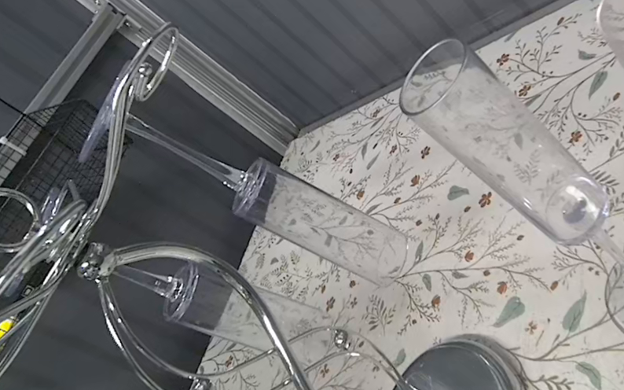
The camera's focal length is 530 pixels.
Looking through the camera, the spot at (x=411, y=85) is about 10.9 inches away.
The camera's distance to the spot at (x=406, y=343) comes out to 21.1 inches.
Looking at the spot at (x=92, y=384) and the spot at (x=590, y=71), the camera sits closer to the spot at (x=590, y=71).
